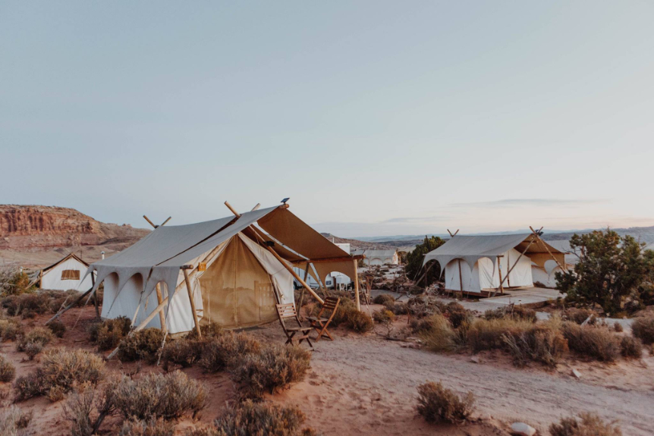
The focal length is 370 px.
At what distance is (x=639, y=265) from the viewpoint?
38.0 feet

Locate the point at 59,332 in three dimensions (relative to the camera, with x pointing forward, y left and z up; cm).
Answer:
(890, 641, -274)

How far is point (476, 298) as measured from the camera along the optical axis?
56.5 ft

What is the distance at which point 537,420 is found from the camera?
3.66 m

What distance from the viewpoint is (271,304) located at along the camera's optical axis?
10547mm

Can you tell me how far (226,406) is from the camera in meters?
3.65

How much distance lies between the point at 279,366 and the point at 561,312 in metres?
9.30

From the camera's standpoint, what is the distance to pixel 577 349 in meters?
6.37

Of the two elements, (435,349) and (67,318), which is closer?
(435,349)

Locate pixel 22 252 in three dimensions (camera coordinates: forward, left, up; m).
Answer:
(50.34, 41.29, -4.73)

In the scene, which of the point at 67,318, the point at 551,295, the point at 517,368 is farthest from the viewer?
the point at 551,295

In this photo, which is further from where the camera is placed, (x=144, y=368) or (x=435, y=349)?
(x=435, y=349)

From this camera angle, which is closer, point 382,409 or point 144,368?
point 382,409

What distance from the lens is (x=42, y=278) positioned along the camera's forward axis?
21938 mm

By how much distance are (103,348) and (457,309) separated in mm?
9466

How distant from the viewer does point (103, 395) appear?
13.0ft

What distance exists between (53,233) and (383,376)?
70436 mm

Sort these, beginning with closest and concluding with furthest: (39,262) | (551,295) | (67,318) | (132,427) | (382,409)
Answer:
(132,427) < (382,409) < (67,318) < (551,295) < (39,262)

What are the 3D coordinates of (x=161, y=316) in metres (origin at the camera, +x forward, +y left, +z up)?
(7.68, 3.43, -2.04)

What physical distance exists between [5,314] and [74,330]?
3.17 meters

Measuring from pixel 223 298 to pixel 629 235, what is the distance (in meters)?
12.8

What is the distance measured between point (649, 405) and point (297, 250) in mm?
7883

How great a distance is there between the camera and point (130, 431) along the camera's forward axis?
3086 mm
